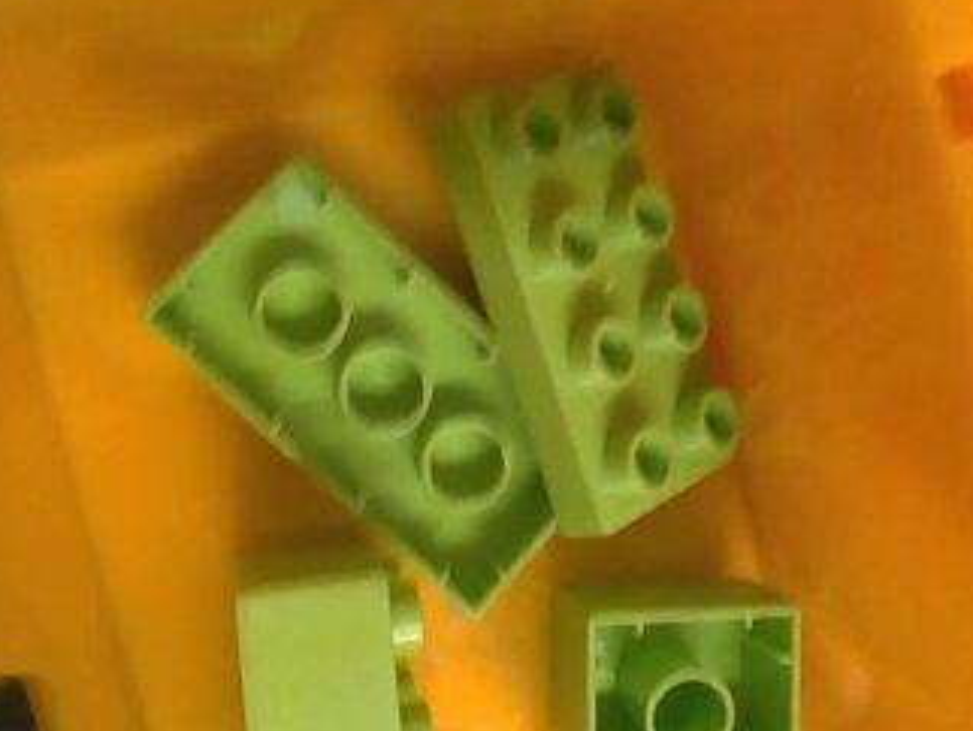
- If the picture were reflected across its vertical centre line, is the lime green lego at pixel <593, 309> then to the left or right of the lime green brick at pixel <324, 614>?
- left
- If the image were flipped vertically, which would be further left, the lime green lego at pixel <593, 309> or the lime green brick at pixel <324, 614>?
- the lime green brick
